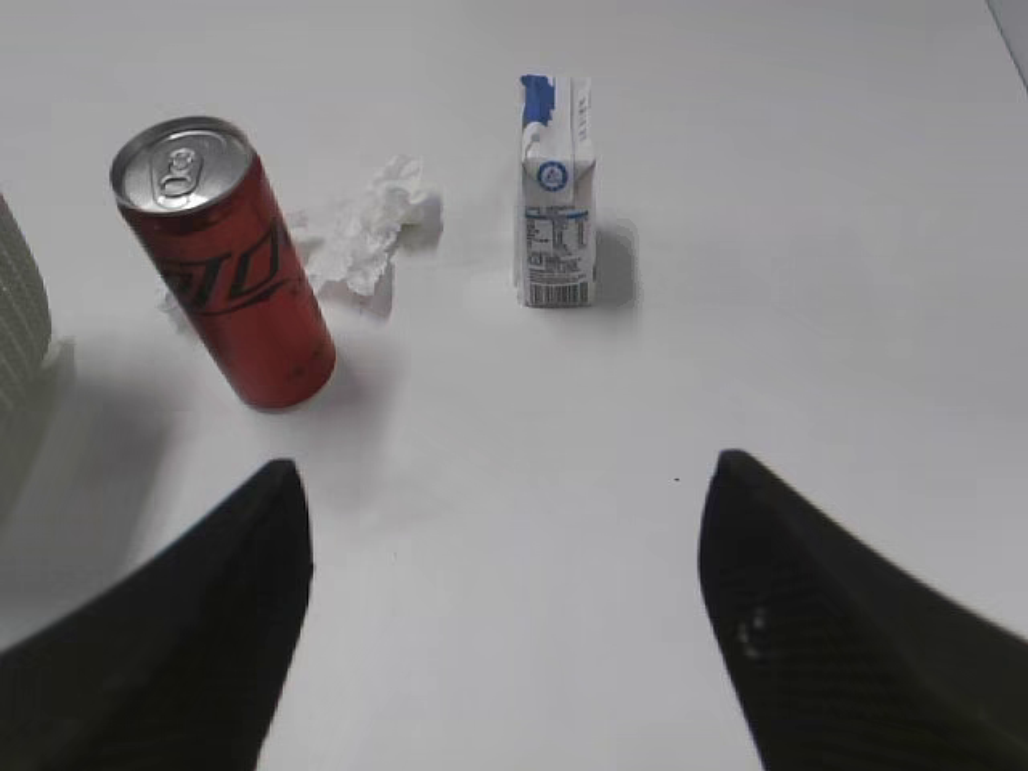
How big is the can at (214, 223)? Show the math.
Physical span ≈ 14.2 cm
Edge pixels: (153, 127), (319, 388)
Span in the image = √((319 − 153)² + (388 − 127)²) = 309 px
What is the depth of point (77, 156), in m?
0.510
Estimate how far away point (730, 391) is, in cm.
39.5
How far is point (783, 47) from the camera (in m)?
0.556
